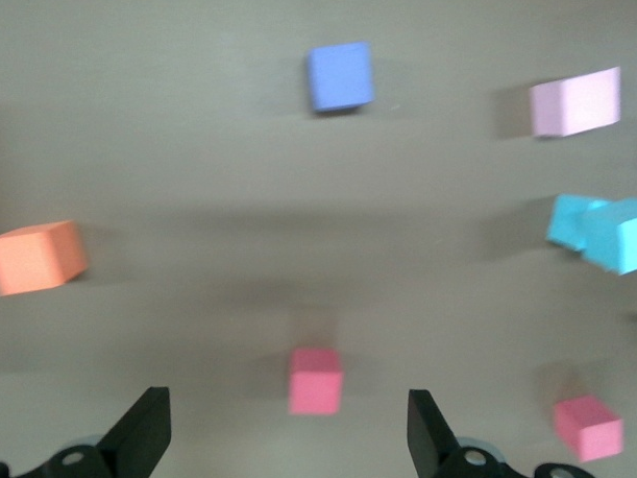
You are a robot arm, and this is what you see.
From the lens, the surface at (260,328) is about 54.3cm away.
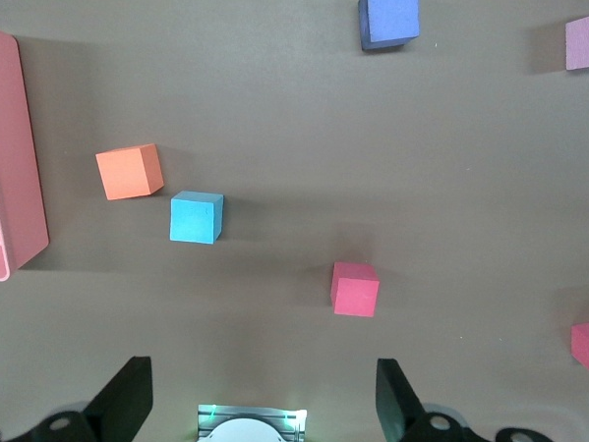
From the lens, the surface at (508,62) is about 52.0cm away.
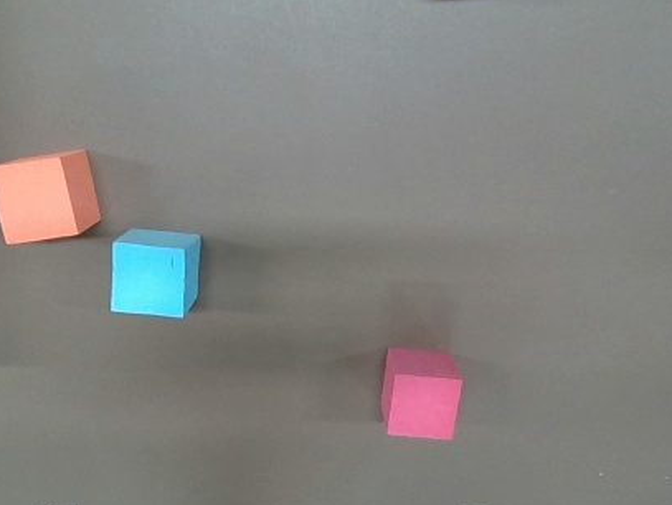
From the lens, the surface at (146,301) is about 51.1cm away.
